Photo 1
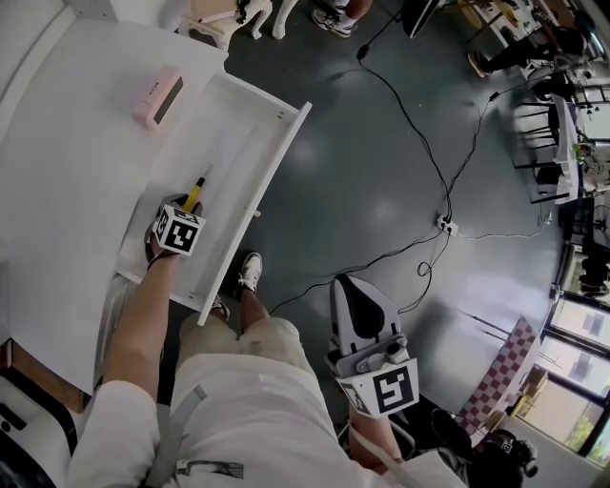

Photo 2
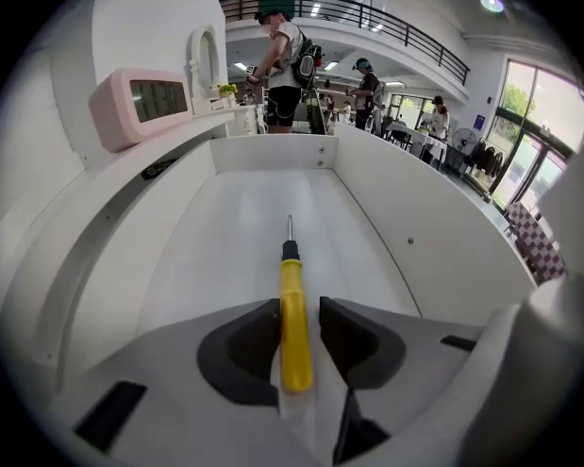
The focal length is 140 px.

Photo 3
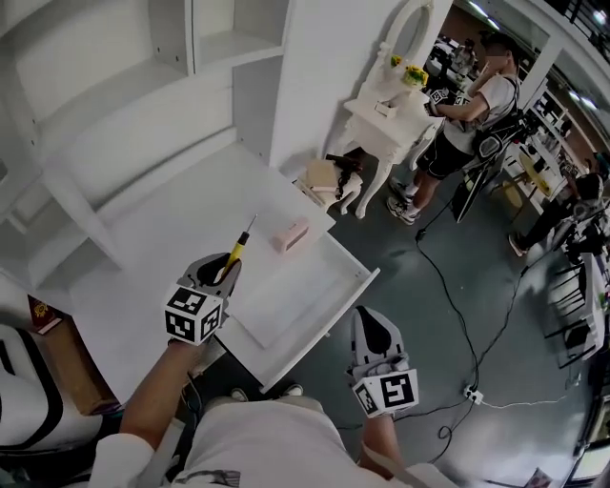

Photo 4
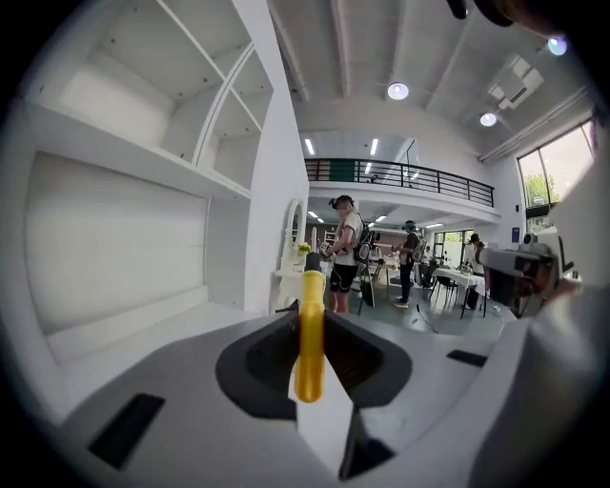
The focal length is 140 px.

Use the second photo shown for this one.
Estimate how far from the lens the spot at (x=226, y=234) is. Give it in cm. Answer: 16.0
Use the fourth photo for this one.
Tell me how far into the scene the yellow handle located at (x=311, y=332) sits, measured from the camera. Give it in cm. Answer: 9.9
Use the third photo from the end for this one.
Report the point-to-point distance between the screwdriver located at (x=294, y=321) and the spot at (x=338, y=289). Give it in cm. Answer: 5.1
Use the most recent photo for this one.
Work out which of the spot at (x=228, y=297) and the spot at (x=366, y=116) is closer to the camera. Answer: spot at (x=228, y=297)
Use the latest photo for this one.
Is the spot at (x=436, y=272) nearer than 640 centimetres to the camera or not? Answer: Yes
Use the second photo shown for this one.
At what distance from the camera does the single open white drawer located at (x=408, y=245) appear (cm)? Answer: 13.0
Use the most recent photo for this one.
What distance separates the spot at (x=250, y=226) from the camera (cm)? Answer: 58.4
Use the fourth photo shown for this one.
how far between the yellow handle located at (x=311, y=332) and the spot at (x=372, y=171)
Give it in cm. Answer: 495.9
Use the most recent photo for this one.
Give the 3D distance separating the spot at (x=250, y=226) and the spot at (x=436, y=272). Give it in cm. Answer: 393.6
